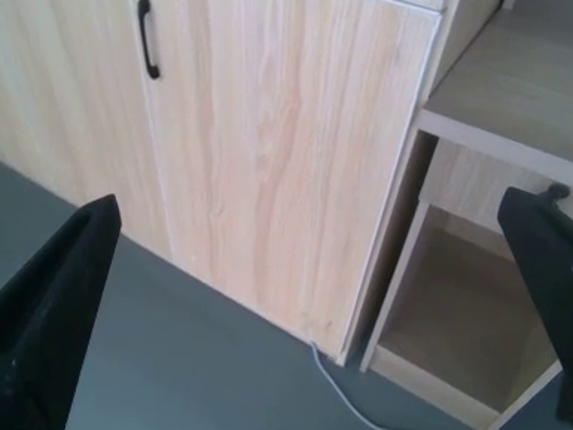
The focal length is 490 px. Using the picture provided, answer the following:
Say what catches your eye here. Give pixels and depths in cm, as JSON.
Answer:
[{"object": "grey floor", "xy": [158, 399], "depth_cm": 96.9}, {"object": "wooden cabinet door", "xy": [279, 116], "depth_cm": 67.5}]

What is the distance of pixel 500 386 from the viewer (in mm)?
916

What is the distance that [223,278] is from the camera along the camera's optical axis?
3.320ft

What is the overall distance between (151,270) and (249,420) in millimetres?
425

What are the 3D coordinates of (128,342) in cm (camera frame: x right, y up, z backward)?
(-34.1, -28.0, -104.2)

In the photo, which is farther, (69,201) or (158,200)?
(69,201)

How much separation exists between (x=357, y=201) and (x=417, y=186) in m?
0.091

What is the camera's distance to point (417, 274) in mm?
1061

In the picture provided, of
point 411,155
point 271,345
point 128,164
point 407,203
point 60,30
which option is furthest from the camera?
point 271,345

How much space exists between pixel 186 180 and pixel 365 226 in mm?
339

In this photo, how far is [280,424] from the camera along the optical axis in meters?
0.953

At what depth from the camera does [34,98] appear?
0.979 metres

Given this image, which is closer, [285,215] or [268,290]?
[285,215]

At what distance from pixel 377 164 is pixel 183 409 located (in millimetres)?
641

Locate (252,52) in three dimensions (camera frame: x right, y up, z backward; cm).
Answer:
(-4.3, 20.6, -63.3)

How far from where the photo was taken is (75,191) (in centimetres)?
114.0

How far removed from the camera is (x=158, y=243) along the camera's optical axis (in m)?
1.071

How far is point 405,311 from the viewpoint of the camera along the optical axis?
1.006m
